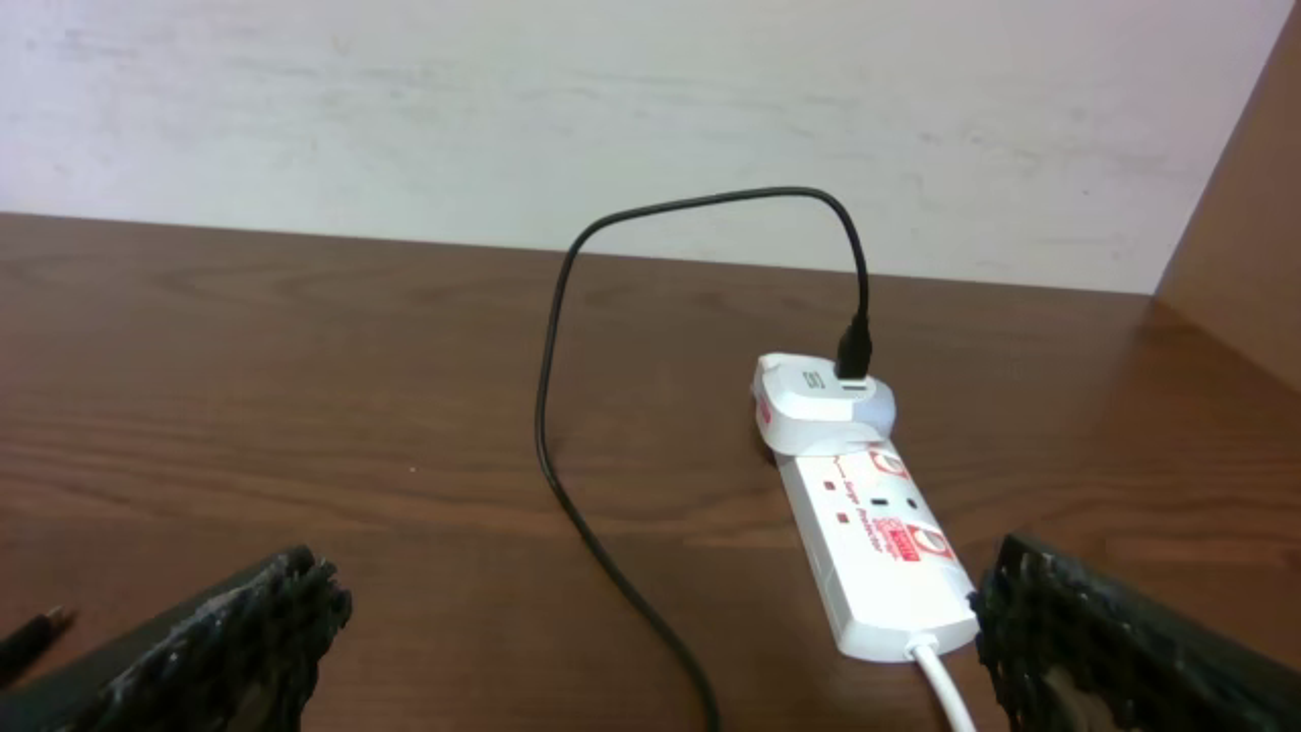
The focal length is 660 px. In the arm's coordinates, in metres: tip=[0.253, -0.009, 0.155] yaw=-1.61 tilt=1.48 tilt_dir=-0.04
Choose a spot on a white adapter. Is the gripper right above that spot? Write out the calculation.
White adapter: pixel (897, 588)
Going straight down, the gripper lands: below the image
Error right in the image ≈ 0.113 m
Error up in the image ≈ 0.129 m
Image right, in the arm's axes = (cos(yaw), sin(yaw)) = (cos(-1.61), sin(-1.61)) = (-0.039, -0.999)
Image up, in the arm's axes = (-sin(yaw), cos(yaw)) = (0.999, -0.039)
Move = error right × image right + error up × image up = 0.113 × (-0.039, -0.999) + 0.129 × (0.999, -0.039) = (0.124, -0.118) m
New position = tip + move = (0.253, -0.009) + (0.124, -0.118) = (0.377, -0.127) m
Distance to move = √(0.124² + (-0.118)²) = 0.171 m
Lined up (within 0.02 m)? 0.171 ≥ 0.02, so no
